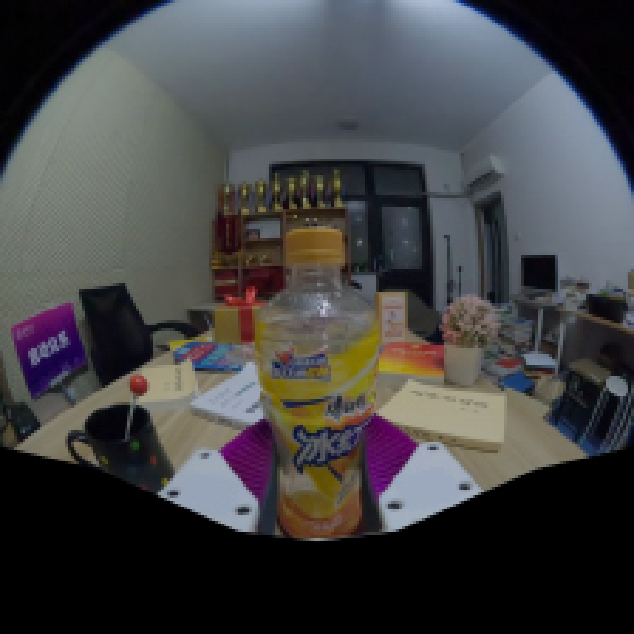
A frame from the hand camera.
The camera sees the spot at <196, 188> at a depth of 2.51 m.
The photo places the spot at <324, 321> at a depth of 0.10 m.
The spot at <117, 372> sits 1.09 m from the camera.
